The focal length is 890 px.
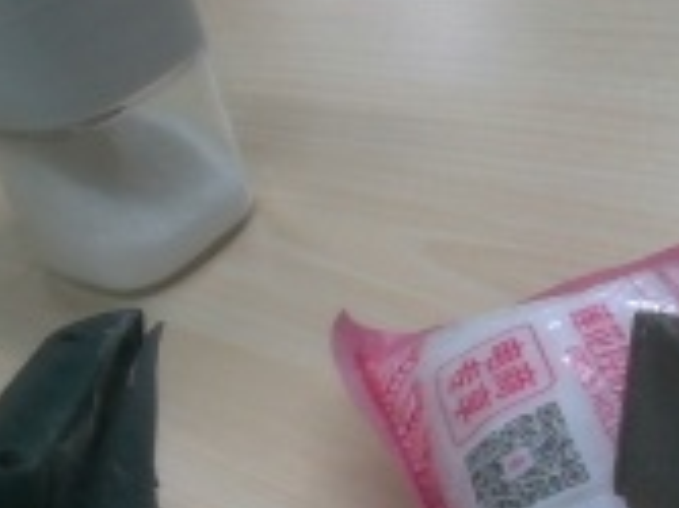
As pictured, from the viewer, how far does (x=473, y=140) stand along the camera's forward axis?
345 mm

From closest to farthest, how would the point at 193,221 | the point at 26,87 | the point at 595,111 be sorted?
the point at 26,87 → the point at 193,221 → the point at 595,111

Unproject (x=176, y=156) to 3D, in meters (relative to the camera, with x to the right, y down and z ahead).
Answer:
(-0.054, -0.032, 0.294)

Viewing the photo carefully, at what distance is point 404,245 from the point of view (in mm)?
297

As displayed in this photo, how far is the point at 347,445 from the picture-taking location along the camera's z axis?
229mm

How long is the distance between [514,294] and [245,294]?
8.7 centimetres

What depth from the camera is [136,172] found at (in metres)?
0.29

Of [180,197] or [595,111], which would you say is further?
[595,111]

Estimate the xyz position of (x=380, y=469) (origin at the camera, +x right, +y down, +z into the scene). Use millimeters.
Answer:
(10, 54, 220)

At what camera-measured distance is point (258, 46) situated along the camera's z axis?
1.538 ft

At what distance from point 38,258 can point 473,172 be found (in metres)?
0.17

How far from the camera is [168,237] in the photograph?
0.985ft

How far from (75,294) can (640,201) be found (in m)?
0.20

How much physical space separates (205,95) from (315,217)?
2.31 inches

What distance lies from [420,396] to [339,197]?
14.6cm

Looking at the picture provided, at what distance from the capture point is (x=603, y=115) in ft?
1.12

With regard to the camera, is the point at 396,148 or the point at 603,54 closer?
the point at 396,148

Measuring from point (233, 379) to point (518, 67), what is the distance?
0.674ft

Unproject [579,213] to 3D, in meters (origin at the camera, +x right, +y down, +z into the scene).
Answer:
(0.077, -0.013, 0.292)

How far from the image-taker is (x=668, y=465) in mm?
88

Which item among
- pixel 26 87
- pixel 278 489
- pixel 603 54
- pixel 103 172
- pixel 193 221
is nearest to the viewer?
pixel 278 489

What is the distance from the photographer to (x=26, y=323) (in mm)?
305

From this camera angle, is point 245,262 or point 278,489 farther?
point 245,262
